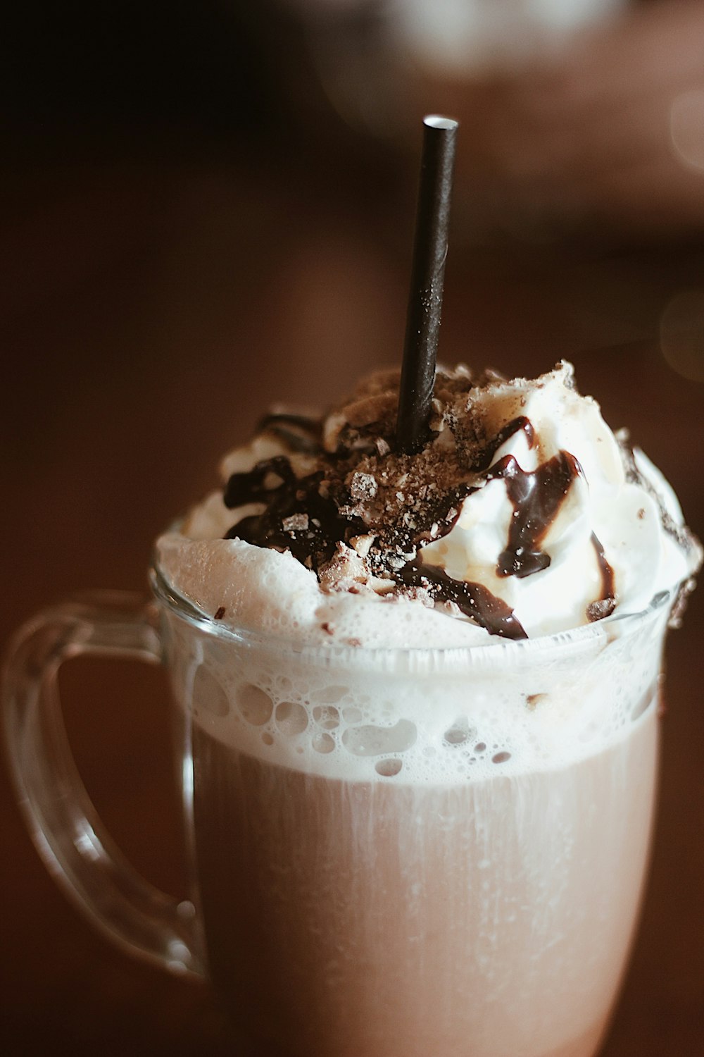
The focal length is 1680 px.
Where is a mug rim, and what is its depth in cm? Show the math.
Pixel: (457, 652)
Endpoints: (158, 602), (668, 610)
Apparent size = √((668 - 158)² + (610 - 602)²) = 510 px
Real size ≈ 8.3 cm
Depth = focal length · real size / apparent size = 1680 · 8.3 / 510 = 27.3 cm
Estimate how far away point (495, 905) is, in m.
0.284
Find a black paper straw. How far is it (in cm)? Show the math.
Pixel: (427, 282)
Endpoints: (408, 450), (443, 118)
Apparent size = √((443 - 408)² + (450 - 118)²) = 334 px
Real size ≈ 5.8 cm
Depth = focal length · real size / apparent size = 1680 · 5.8 / 334 = 29.2 cm
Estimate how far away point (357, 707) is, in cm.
27.3
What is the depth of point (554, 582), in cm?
27.8
